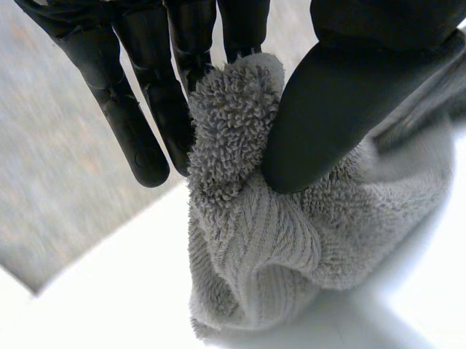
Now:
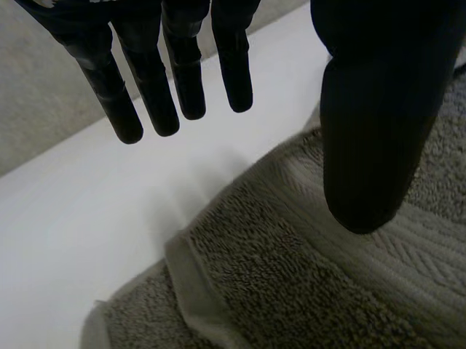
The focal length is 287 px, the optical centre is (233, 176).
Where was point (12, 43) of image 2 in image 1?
[87, 151]
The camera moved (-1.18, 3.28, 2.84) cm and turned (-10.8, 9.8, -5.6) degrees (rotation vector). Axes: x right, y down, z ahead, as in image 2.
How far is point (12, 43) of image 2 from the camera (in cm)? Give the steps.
Match in image 1: (87, 151)
Lens distortion: small
Corrected for the turn = (87, 151) rotated by (10.8, -9.8, 5.6) degrees = (17, 69)
Shift in y = 69 - 43 = 26 px
Pixels from centre = 69 - 176 = -107 px
Depth = (focal length * move down - pixels from centre * move ahead) / shift = (287 * 3.28 - (-107) * 2.84) / 26 = (941.36 - (-303.88)) / 26 = 1245.24 / 26 = 47.9 cm
